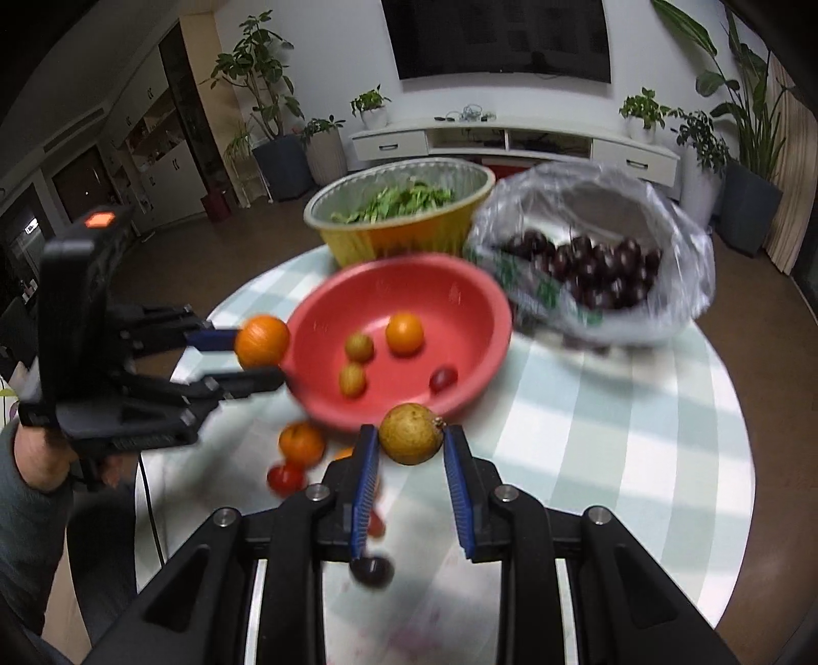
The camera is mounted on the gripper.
From this photo, how wide is the small yellow-brown fruit?

2.4 cm.

